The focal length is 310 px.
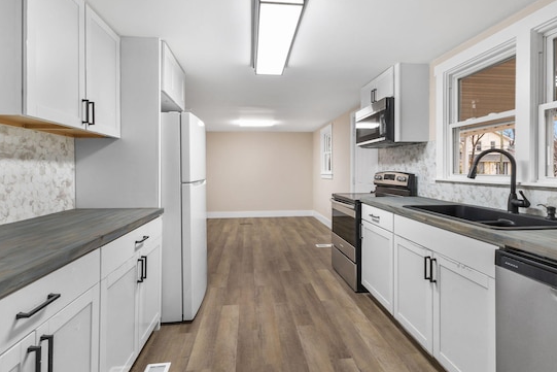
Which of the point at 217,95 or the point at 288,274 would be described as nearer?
the point at 288,274

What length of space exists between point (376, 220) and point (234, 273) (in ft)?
5.93

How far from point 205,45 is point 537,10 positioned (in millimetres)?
2279

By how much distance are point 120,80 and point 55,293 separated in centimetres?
175

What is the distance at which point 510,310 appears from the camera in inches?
50.6

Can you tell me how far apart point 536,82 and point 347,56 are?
1.42 metres

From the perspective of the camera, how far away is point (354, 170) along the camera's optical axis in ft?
16.7

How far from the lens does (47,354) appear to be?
3.23ft

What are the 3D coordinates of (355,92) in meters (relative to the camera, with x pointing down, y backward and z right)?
(-1.27, -4.12, 1.05)

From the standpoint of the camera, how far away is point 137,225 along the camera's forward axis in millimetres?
1830

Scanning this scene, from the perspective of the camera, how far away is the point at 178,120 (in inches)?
95.0

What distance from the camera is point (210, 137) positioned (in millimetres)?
7866

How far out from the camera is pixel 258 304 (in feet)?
9.06

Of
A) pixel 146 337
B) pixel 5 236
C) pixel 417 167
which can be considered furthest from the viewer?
pixel 417 167

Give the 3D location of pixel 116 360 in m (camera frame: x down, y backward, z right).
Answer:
(0.87, -1.55, -0.81)

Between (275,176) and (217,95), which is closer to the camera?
(217,95)

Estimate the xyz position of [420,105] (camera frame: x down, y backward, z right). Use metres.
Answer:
(-0.78, -2.95, 1.38)

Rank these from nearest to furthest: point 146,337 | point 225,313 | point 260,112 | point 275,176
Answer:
point 146,337, point 225,313, point 260,112, point 275,176

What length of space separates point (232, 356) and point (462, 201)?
2.11m

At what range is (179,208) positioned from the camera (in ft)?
8.00

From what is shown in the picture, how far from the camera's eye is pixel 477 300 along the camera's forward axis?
4.86 ft

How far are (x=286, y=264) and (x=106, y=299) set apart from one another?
2.69 m

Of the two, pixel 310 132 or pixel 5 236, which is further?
pixel 310 132
